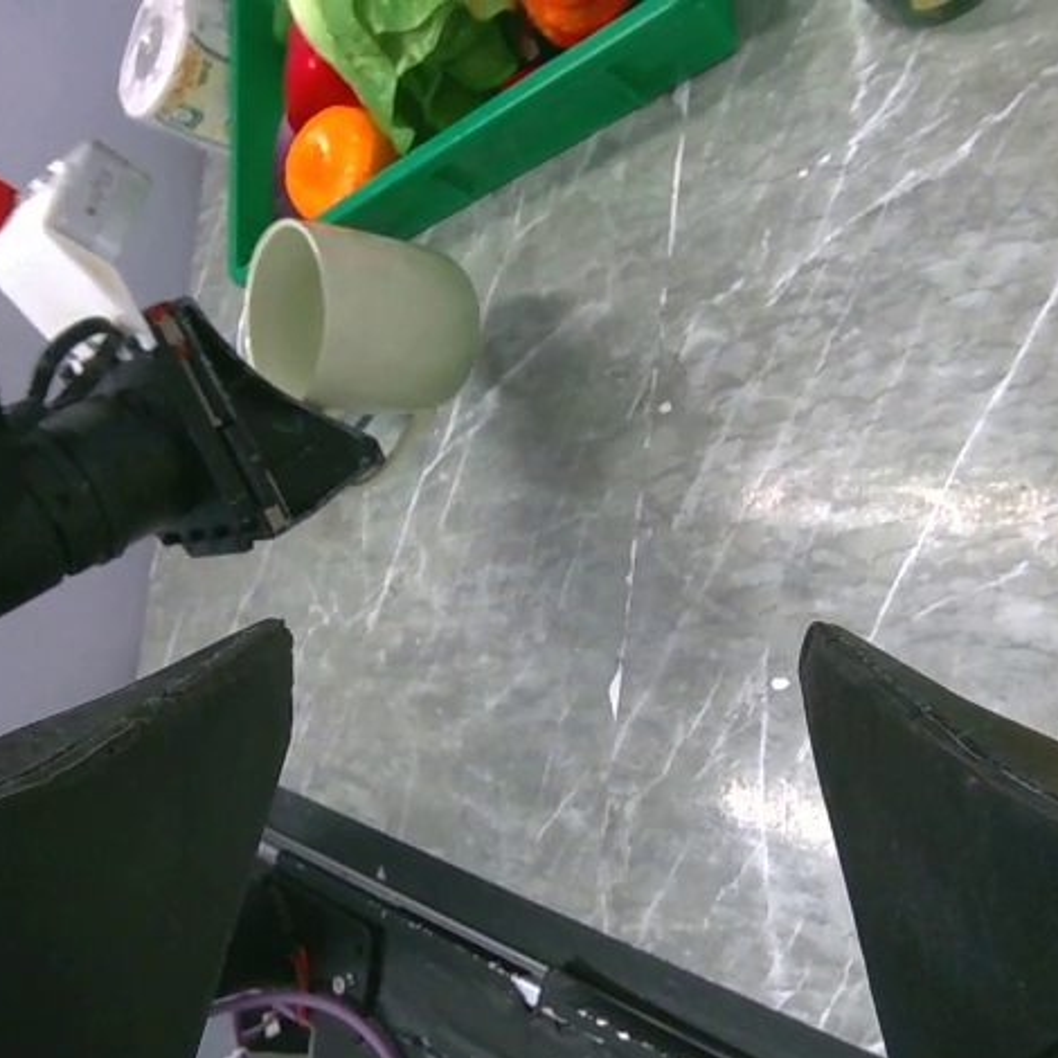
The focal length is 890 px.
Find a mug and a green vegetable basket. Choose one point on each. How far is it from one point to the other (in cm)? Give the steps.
Mug: pixel (363, 325), depth ~ 39.3 cm
Green vegetable basket: pixel (662, 43), depth ~ 40.6 cm
Gap in the image plane ~ 19.0 cm
Depth gap = 40.6 - 39.3 = 1.3 cm
Total distance = sqrt(gap in the image plane**2 + depth gap**2) = sqrt(19.0**2 + 1.3**2) = 19.0 cm
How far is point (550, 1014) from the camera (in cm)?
43.4
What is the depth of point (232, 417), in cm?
34.9
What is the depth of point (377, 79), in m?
0.46
